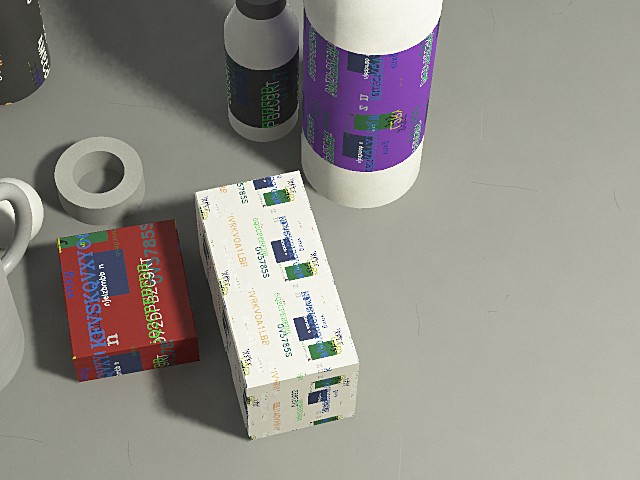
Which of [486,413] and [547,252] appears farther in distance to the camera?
[547,252]

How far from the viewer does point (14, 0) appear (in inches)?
34.15

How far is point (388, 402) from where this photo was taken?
0.835m

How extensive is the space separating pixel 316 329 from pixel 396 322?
9.4 cm

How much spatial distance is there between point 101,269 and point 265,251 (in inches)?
4.06

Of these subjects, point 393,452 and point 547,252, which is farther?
point 547,252

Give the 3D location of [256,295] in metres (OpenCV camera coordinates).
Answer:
(-0.035, 0.030, 0.793)

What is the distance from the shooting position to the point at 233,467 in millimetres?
812

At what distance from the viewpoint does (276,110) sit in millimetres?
906

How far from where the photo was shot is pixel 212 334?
0.857m

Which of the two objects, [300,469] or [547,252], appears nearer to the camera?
[300,469]

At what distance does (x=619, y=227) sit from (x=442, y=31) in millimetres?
187

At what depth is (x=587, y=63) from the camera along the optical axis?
97.1 cm

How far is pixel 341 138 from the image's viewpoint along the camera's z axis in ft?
2.782

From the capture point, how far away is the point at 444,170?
922 mm

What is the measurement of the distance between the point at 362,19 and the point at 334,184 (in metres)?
0.159

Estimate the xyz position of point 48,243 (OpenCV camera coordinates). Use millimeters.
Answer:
(-166, 2, 888)

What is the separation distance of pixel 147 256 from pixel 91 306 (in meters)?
0.045

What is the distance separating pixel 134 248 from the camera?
851mm

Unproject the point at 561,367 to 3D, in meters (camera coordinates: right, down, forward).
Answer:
(0.141, 0.075, 0.850)

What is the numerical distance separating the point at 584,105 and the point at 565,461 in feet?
0.834
